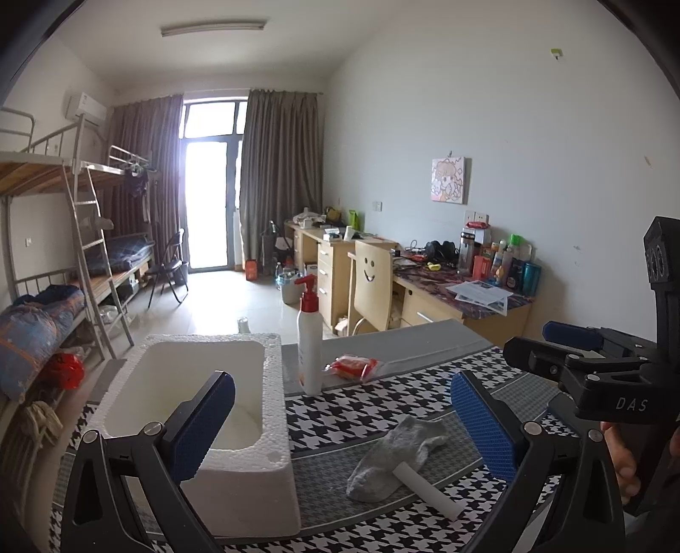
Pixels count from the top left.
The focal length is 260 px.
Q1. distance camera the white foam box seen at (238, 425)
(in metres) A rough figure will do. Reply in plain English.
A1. It's 0.28 m away.

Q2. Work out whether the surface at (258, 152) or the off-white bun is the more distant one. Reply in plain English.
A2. There isn't an off-white bun in this view.

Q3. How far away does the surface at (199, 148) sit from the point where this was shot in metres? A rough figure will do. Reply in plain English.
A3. 2.93 m from the camera.

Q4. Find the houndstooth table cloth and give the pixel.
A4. (382, 408)

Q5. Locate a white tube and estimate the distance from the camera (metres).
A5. (429, 491), 0.24 m

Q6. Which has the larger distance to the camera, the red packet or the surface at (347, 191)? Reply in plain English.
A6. Looks like the surface at (347, 191).

